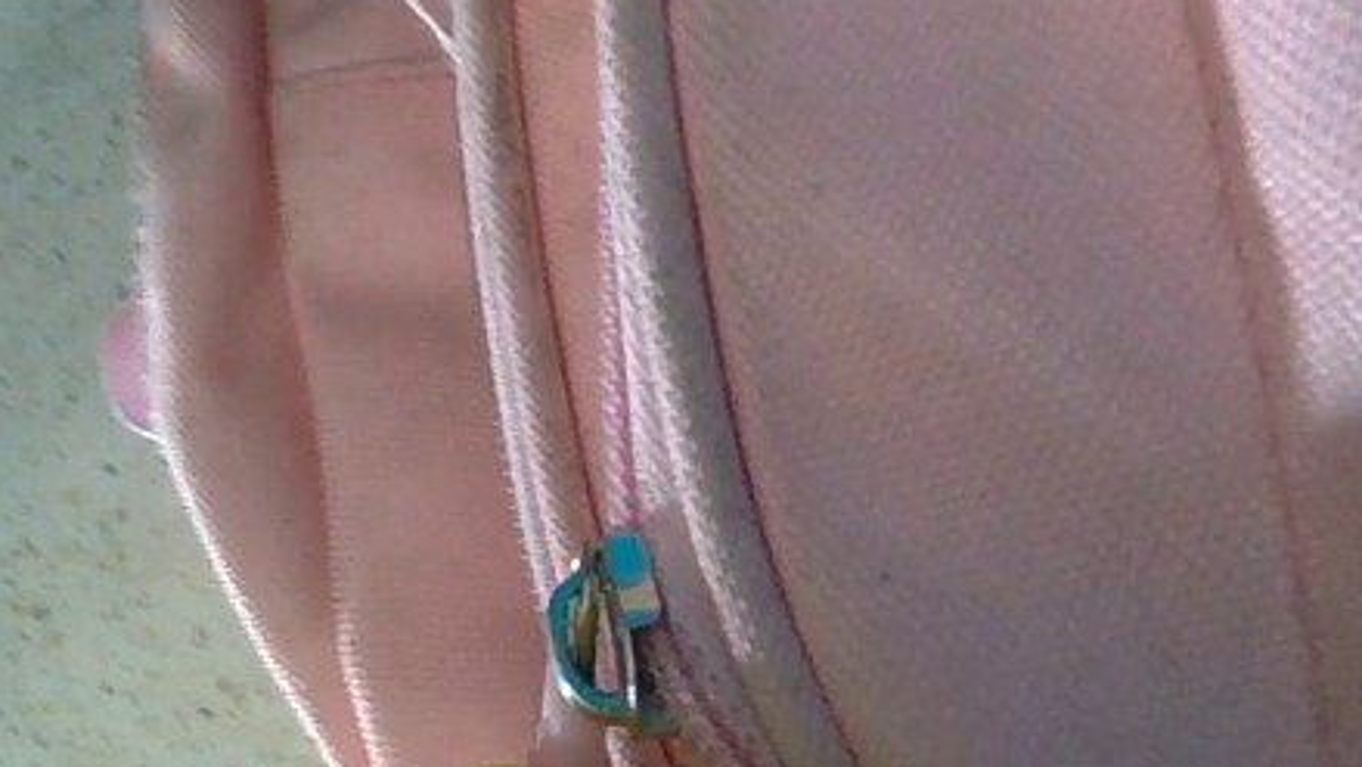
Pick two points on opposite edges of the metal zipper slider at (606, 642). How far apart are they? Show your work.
True size: about 1.3 cm
Edges: (601, 542), (611, 725)
Size in the image = sqrt((611 - 601)^2 + (725 - 542)^2) = 183 px
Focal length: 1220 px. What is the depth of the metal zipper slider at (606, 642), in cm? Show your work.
Depth = focal length * true size / size in the image = 1220 * 1.3 / 183 = 8.7 cm
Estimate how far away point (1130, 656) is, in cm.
7.6
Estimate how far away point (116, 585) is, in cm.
24.3
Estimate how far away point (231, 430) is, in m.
0.129
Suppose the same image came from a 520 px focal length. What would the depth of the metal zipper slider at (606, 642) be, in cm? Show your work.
Depth = focal length * true size / size in the image = 520 * 1.3 / 183 = 3.7 cm
